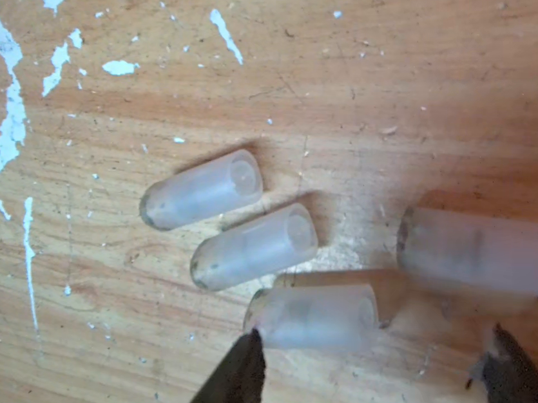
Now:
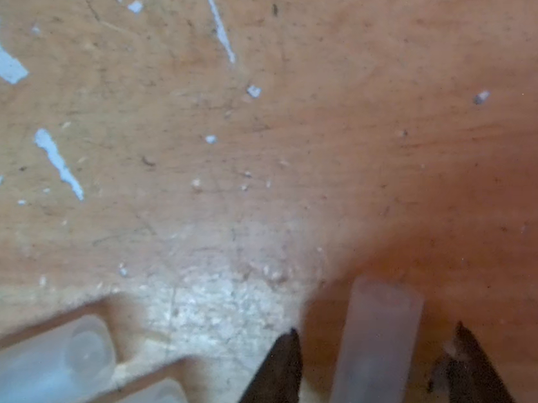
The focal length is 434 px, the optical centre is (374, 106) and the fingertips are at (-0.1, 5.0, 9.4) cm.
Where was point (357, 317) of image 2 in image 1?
[452, 168]
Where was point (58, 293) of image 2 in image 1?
[223, 136]
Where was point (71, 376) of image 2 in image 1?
[234, 188]
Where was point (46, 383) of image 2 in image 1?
[218, 190]
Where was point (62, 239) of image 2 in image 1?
[227, 94]
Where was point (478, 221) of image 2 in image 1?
out of view
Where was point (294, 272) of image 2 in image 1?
[401, 127]
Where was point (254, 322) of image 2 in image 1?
[366, 167]
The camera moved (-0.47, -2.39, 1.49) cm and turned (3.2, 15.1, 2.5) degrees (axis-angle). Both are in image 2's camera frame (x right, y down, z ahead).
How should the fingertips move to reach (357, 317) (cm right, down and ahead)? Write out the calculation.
Match in image 1: (452, 168)
Lens distortion: small
With the camera's turn undone = (452, 168) rotated by (-3.2, -15.1, -2.5) degrees = (340, 191)
Disparity in y = 191 - 317 = -126 px
Pixels from centre = 191 - 106 = 85 px
Depth = (focal length · move down - pixels from centre · move ahead) / disparity = (434 · (-2.39) - 85 · 1.49) / (-126) = (-1037.26 - 126.65) / (-126) = -1163.91 / (-126) = 9.2 cm
Right of the camera ≈ -0.4 cm
Down from the camera ≈ 4.2 cm
Offset = (right, down, depth) - fingertips = (-0.4, 4.2, 9.2) - (-0.1, 5.0, 9.4) = (-0.3, -0.8, -0.2) cm
Is that point where the fingertips would close? yes
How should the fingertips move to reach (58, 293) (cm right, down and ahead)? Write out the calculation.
Match in image 1: (223, 136)
Lens distortion: small
With the camera's turn undone = (223, 136) rotated by (-3.2, -15.1, -2.5) degrees = (79, 177)
Disparity in y = 177 - 293 = -116 px
Pixels from centre = 177 - 106 = 71 px
Depth = (focal length · move down - pixels from centre · move ahead) / disparity = (434 · (-2.39) - 71 · 1.49) / (-116) = (-1037.26 - 105.79) / (-116) = -1143.05 / (-116) = 9.9 cm
Right of the camera ≈ -7.2 cm
Down from the camera ≈ 4.0 cm
Offset = (right, down, depth) - fingertips = (-7.2, 4.0, 9.9) - (-0.1, 5.0, 9.4) = (-7.1, -1.0, 0.5) cm
Is that point where the fingertips would close? no
